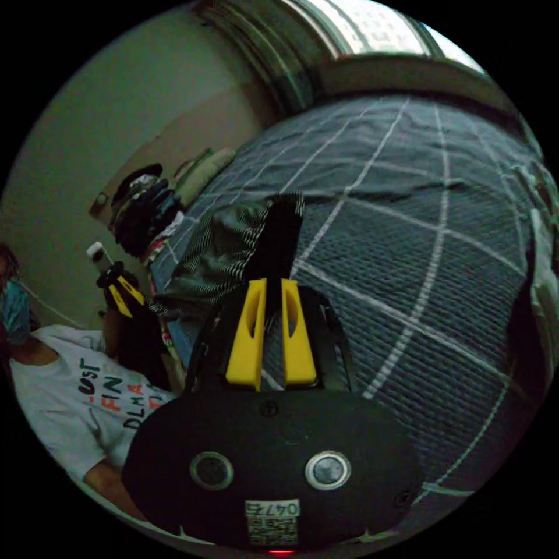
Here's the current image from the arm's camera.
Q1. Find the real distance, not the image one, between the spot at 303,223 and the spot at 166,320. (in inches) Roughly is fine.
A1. 24 inches

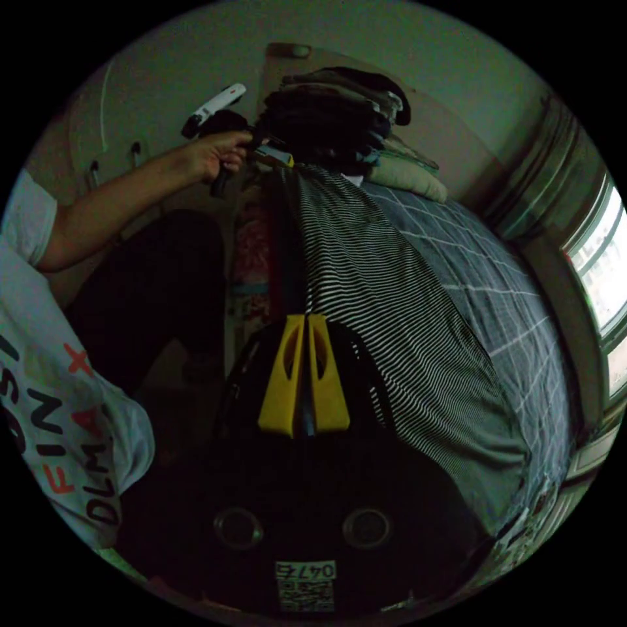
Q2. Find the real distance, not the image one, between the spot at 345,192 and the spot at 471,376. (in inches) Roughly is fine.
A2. 22 inches

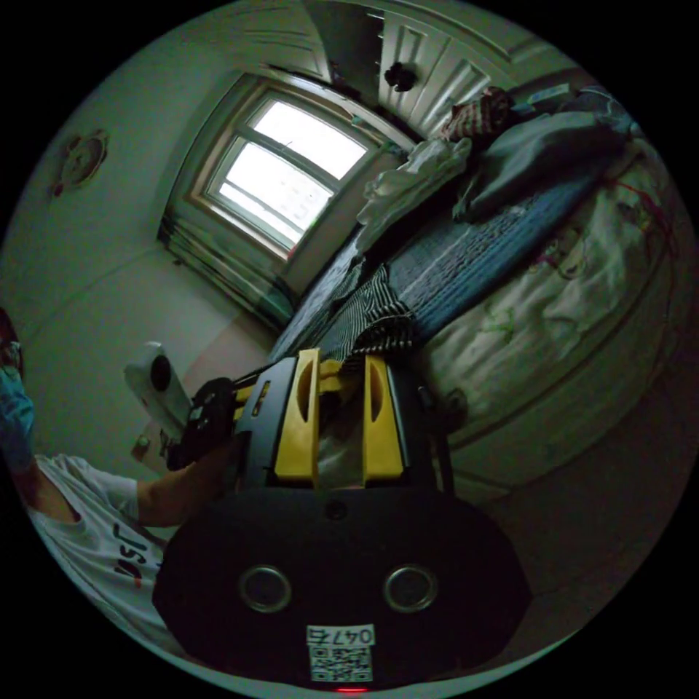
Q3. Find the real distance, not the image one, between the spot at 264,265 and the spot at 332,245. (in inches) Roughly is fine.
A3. 53 inches

